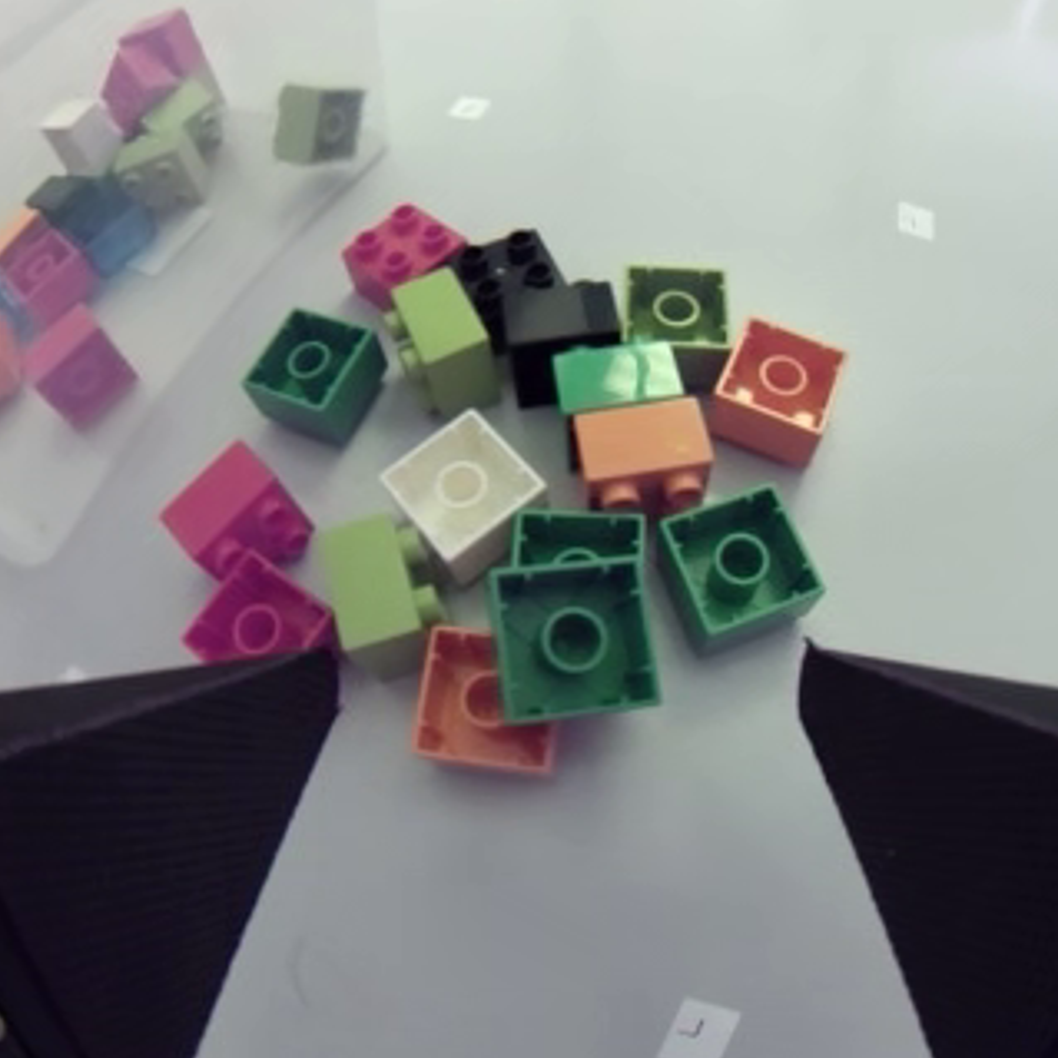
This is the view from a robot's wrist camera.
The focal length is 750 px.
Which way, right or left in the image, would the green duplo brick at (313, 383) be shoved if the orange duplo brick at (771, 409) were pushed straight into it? left
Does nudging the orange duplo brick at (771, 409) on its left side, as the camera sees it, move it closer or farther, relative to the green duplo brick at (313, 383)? farther
